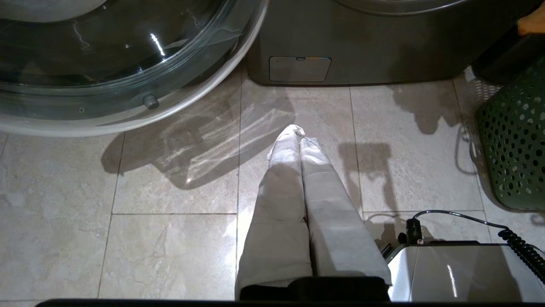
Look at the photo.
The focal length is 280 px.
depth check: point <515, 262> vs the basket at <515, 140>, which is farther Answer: The basket at <515, 140>
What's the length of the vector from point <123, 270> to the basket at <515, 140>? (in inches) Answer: ~40.3in
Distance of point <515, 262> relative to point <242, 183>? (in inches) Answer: ~23.3in
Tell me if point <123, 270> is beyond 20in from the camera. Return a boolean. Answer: True
